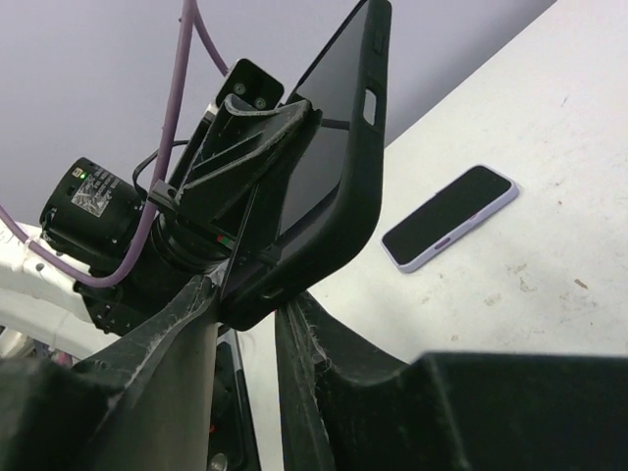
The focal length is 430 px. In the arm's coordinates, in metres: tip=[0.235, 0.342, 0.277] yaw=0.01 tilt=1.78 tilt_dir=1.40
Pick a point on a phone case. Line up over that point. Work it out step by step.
Phone case: at (342, 186)
Where the gripper would land: (246, 287)
Gap right in the image ~ 0.052 m
Gap up in the image ~ -0.021 m (as if seen from straight overhead; perspective puts the point's pixel above the landing spot)
Image right, in the arm's axes = (cos(yaw), sin(yaw)) = (cos(0.01), sin(0.01)) = (1.000, 0.010)
Image up, in the arm's axes = (-sin(yaw), cos(yaw)) = (-0.010, 1.000)
Move = gap right * image right + gap up * image up = 0.052 * (1.000, 0.010) + (-0.021) * (-0.010, 1.000) = (0.052, -0.020) m
New position = tip + move = (0.235, 0.342) + (0.052, -0.020) = (0.287, 0.322) m
Length of the move = sqrt(0.052**2 + (-0.020)**2) = 0.056 m
Lined up before the move (within 0.02 m)? 0.056 >= 0.02, so no
